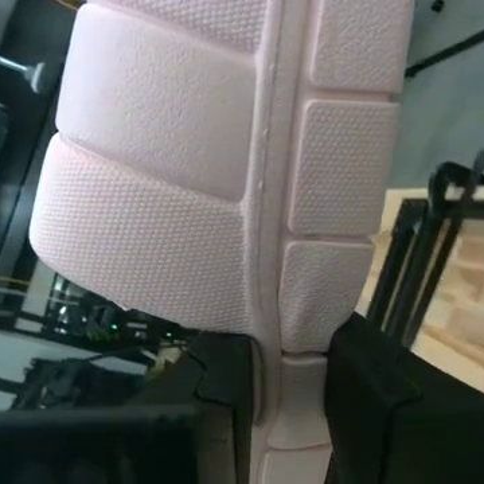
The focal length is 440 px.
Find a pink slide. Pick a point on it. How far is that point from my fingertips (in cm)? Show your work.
Where the fingertips would meet: pixel (292, 312), depth ≈ 10.9 cm
Pink slide: pixel (209, 202), depth ≈ 7.9 cm
Forward = object depth - fingertip depth = 7.9 - 10.9 = -3.0 cm
Right of the fingertips ≈ -1.8 cm
Down from the fingertips ≈ -2.5 cm
Total distance = sqrt(forward^2 + right^2 + down^2) = sqrt((-3.0)^2 + (-1.8)^2 + (-2.5)^2) = 4.3 cm
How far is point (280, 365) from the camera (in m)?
0.09
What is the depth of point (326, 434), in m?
0.09
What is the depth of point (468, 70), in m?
2.01
